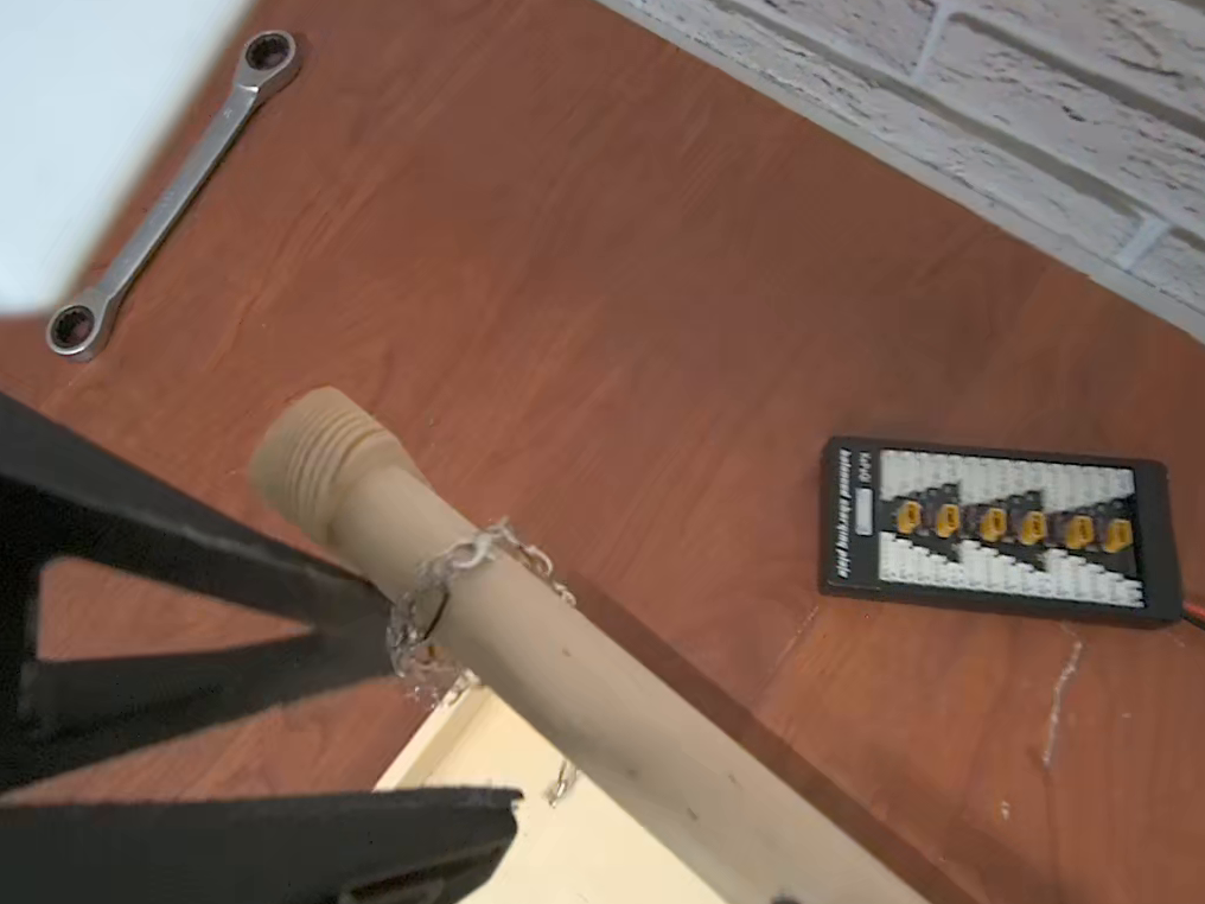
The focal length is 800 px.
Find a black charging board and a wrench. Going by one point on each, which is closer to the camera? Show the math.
Black charging board: pixel (949, 526), depth: about 34.9 cm
Wrench: pixel (78, 328), depth: about 44.2 cm
Compare the depths: 34.9 < 44.2
Answer: black charging board
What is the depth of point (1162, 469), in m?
0.35
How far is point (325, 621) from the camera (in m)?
0.14
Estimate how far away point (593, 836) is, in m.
0.34
